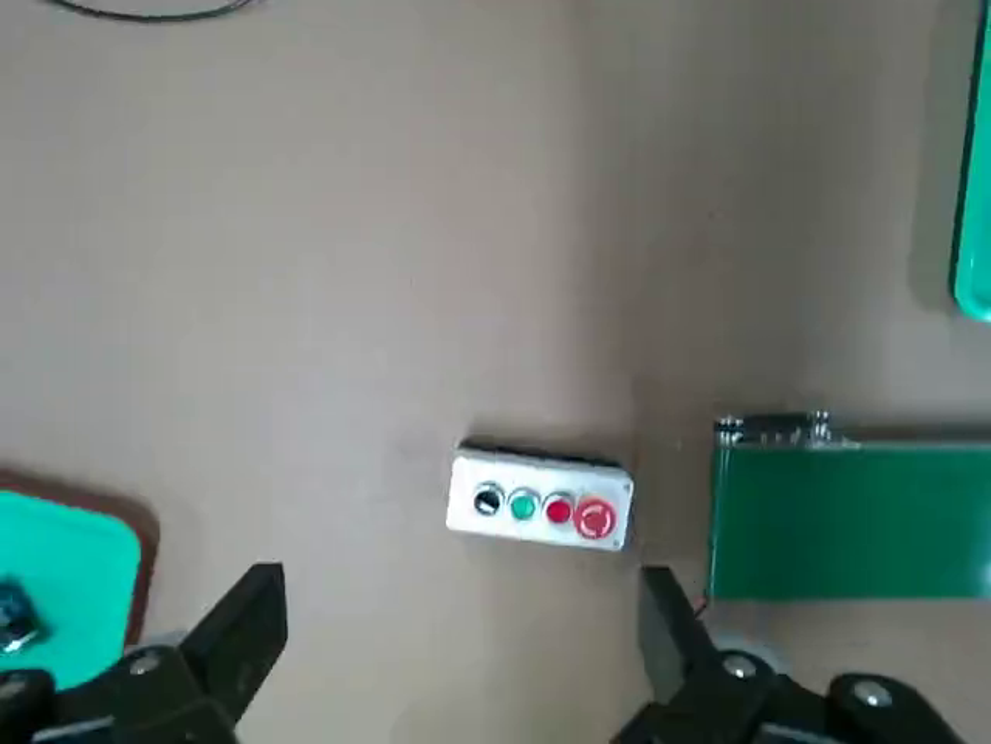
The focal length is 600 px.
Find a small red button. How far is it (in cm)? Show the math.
Pixel: (593, 515)
Edges: (575, 518), (615, 518)
Span in pixels = 615 − 575 = 40 px
Real span ≈ 3.7 cm
Distance = focal length × real span ÷ span in pixels = 600 × 3.7 ÷ 40 = 55.5 cm
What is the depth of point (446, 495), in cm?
63.2
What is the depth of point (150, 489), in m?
0.631
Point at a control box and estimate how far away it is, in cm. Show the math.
Pixel: (511, 495)
Edges: (451, 487), (631, 510)
Span in pixels = √((631 − 451)² + (510 − 487)²) = 181 px
Real span ≈ 17.1 cm
Distance = focal length × real span ÷ span in pixels = 600 × 17.1 ÷ 181 = 56.7 cm
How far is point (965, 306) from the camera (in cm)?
59.2
